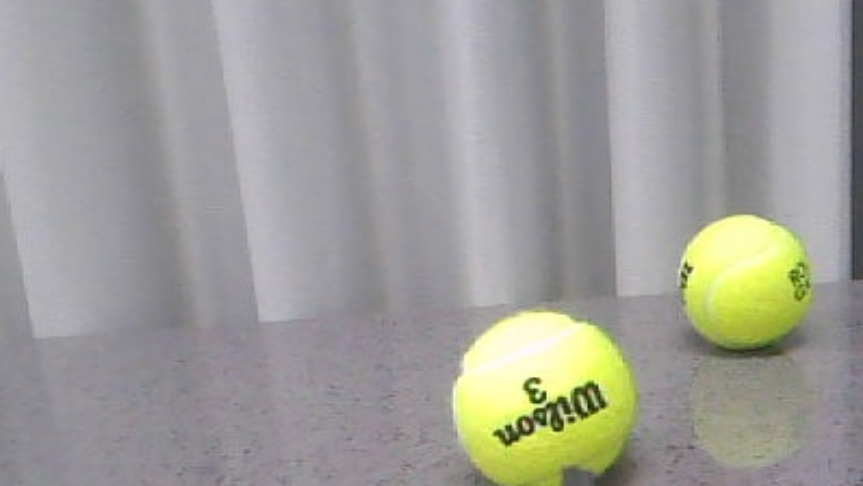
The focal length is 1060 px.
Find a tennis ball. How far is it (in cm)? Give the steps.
Position in the image: (543, 402)
Endpoints: (461, 439), (627, 360)
Size in pixels = sqrt((627 - 461)^2 + (439 - 360)^2) = 184 px
Actual size: about 6.8 cm
Distance from the camera = focal length * actual size / size in pixels = 1060 * 6.8 / 184 = 39.2 cm
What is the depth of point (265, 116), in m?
0.643
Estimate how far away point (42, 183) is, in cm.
64.9
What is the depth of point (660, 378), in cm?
51.9
